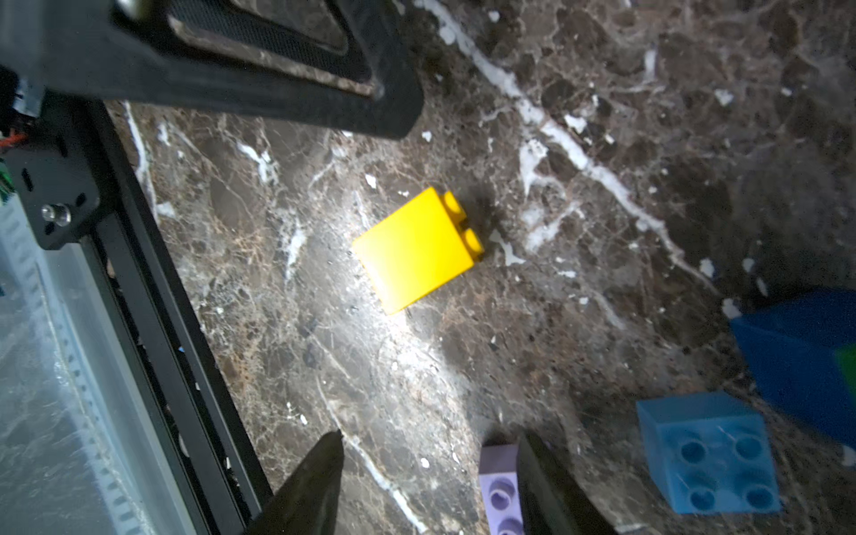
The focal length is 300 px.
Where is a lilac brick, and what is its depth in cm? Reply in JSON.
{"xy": [497, 463], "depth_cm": 13.2}
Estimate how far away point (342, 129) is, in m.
0.09
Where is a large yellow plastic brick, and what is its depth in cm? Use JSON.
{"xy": [417, 249], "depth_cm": 11.4}
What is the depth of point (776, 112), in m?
0.11
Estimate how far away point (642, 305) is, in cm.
12.5
